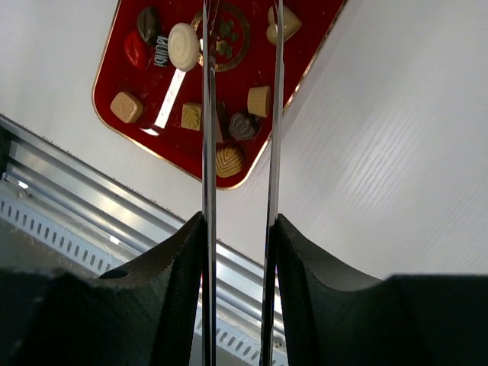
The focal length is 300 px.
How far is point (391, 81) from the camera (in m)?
0.24
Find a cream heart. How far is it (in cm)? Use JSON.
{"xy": [292, 23], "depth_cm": 23.1}
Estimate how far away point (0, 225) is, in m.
0.38
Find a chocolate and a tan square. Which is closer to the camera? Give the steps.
Chocolate: pixel (148, 19), depth: about 25.3 cm
Tan square: pixel (126, 106), depth: about 28.1 cm
Comparison: 25.3 < 28.1
Closer to the camera: chocolate
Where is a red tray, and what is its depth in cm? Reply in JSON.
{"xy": [177, 144], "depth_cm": 29.3}
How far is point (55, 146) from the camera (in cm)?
32.7
